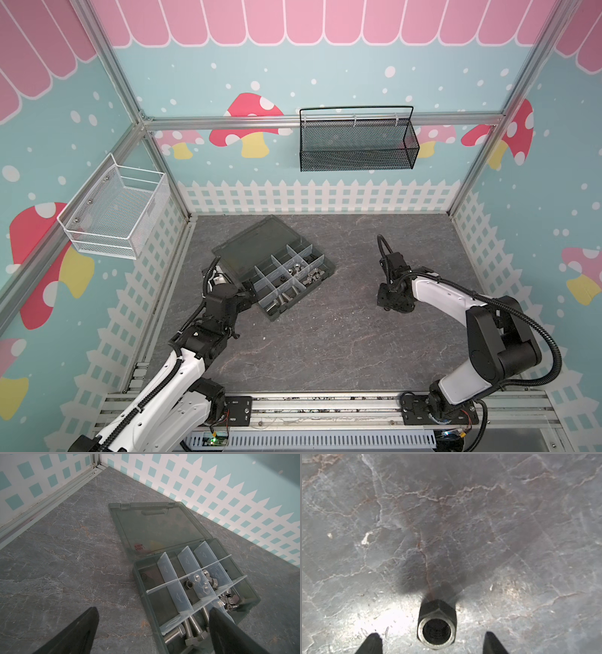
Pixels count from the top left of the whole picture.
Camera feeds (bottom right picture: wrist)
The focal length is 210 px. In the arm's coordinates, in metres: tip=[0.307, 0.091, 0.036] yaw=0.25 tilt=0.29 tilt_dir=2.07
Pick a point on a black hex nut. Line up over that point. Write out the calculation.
Black hex nut: pixel (437, 613)
Going straight down, the gripper lands at: (432, 625)
Offset right in the image ≈ 0.003 m
Offset up in the image ≈ 0.008 m
Image right, in the arm's axes = (cos(yaw), sin(yaw)) = (cos(0.25), sin(0.25)) = (0.969, 0.247)
Image up, in the arm's axes = (-sin(yaw), cos(yaw)) = (-0.247, 0.969)
Move = offset right × image right + offset up × image up = 0.003 × (0.969, 0.247) + 0.008 × (-0.247, 0.969) = (0.001, 0.008) m
Goal = tip + move = (0.307, 0.091) + (0.001, 0.008) = (0.308, 0.099) m
Length of the move = √(0.001² + 0.008²) = 0.008 m
Lined up before the move (within 0.02 m)? 0.008 < 0.02, so yes
